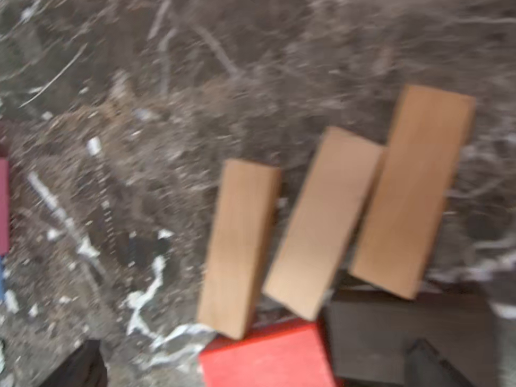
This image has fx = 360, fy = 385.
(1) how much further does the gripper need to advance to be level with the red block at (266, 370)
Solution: Approximately 3.9 centimeters
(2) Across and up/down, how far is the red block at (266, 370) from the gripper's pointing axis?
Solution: Right: 0.6 centimeters; down: 6.1 centimeters
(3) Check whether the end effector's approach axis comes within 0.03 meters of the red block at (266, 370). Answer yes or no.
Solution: No
